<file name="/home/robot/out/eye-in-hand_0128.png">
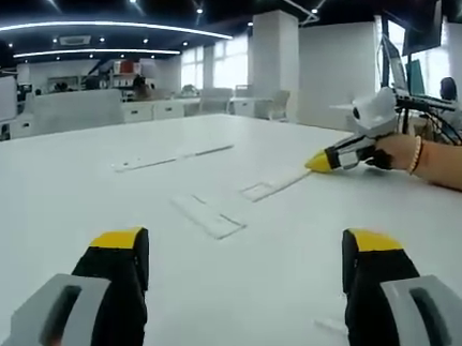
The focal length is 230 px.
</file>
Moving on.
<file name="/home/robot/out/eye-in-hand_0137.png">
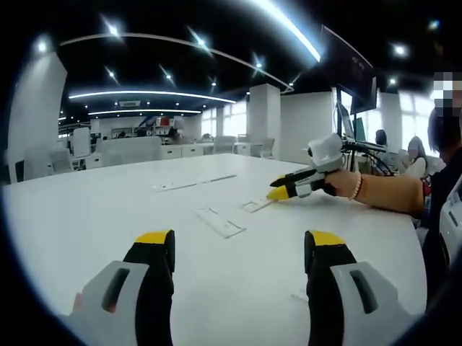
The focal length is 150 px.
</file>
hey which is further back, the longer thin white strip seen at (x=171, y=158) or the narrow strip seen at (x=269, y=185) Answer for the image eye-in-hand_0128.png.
The longer thin white strip.
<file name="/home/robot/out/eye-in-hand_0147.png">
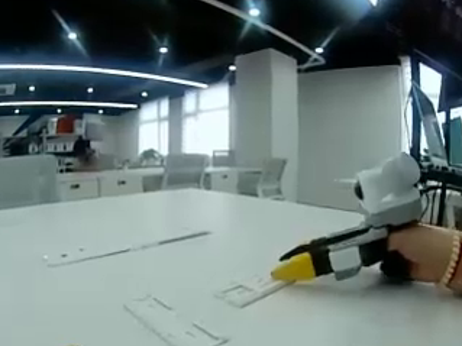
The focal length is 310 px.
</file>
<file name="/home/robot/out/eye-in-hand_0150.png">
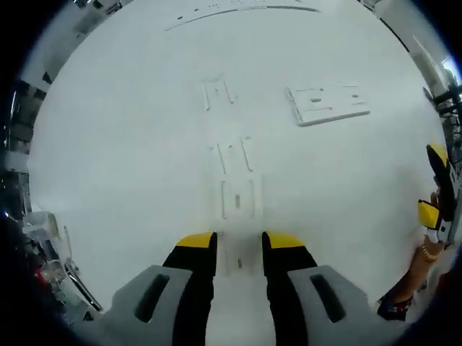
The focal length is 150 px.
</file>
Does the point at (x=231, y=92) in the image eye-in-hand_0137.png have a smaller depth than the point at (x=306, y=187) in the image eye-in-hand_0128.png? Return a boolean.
False
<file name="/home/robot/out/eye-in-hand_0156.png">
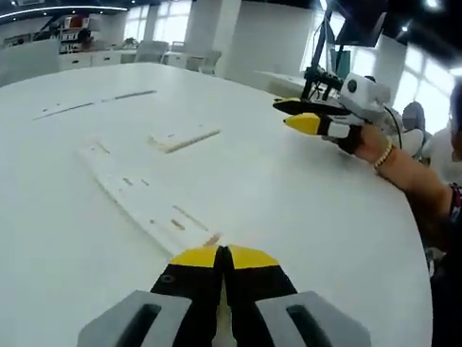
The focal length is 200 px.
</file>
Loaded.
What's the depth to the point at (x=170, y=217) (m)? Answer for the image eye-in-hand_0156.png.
Approximately 0.14m.
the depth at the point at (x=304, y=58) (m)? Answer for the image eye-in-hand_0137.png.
Approximately 2.60m.
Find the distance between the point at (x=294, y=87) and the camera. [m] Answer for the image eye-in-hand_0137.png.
Approximately 4.29m.
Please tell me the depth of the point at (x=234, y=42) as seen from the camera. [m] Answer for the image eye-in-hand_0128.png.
Approximately 5.06m.
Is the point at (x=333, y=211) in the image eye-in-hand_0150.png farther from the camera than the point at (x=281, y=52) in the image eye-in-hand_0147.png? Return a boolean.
False
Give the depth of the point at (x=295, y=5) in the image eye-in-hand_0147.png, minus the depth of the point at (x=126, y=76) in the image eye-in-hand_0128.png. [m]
-1.66m.
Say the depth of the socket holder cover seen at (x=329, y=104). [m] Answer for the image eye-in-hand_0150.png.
Approximately 0.13m.
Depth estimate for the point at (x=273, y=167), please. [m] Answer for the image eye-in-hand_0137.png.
Approximately 0.76m.
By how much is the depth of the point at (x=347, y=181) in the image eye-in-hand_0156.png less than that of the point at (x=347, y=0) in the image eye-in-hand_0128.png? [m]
2.64m.
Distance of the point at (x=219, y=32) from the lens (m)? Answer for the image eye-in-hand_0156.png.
Approximately 3.32m.
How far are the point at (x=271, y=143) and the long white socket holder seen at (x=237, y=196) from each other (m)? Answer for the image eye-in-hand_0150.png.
Approximately 0.05m.
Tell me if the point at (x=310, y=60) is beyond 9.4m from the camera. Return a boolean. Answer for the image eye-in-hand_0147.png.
False
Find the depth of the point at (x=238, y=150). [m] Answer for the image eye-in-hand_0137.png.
Approximately 3.19m.
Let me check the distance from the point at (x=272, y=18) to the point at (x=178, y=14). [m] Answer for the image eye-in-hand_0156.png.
Approximately 2.47m.
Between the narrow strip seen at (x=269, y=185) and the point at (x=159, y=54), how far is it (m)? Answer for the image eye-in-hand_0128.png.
Approximately 6.34m.
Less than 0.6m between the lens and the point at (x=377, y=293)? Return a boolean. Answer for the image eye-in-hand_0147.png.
True
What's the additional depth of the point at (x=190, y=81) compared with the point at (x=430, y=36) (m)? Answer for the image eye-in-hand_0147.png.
Approximately 2.54m.
